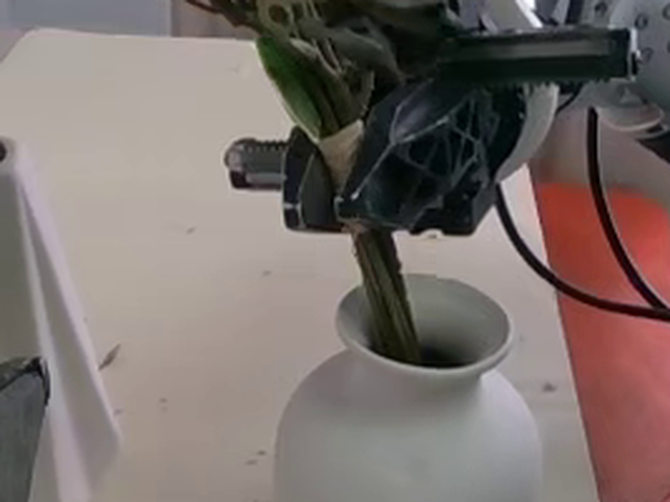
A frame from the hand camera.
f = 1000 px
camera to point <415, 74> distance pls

Approximately 22.1 cm.

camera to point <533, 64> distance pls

Approximately 21.9 cm.

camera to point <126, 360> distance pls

Approximately 45.2 cm.

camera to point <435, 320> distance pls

Approximately 28.1 cm.

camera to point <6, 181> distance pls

Approximately 31.1 cm.

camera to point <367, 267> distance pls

Approximately 25.5 cm.

